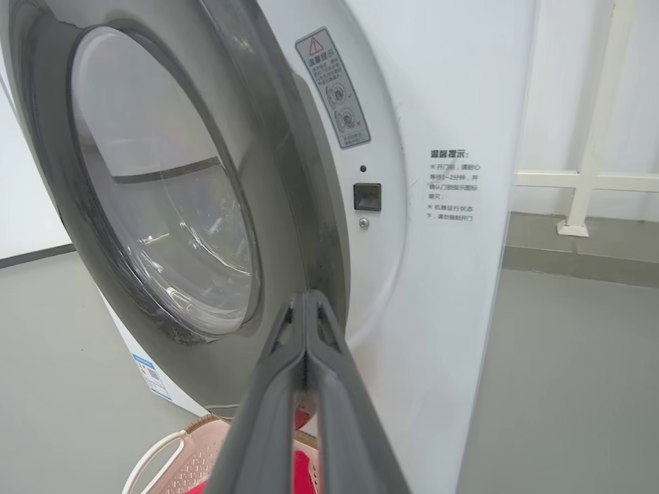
Is the spot at pixel (471, 296) nearer to the point the photo was taken from than the spot at pixel (71, 408)?
Yes
What depth would a depth sensor at the camera report for the spot at pixel (394, 21)? Roughly is fine.
Approximately 23 cm
Please tell me the depth of the spot at pixel (510, 142) as seen from the camera. Roughly is fine.
Approximately 23 cm
Quick sanity check: the spot at pixel (103, 462) more than 140 cm out from the camera?
No
Which of the spot at pixel (476, 207) or the spot at pixel (84, 374) is the shorter distance from the camera?
The spot at pixel (476, 207)
Distance from the spot at pixel (394, 21) to the spot at pixel (476, 207)? Roughly is fine.
Approximately 13 cm
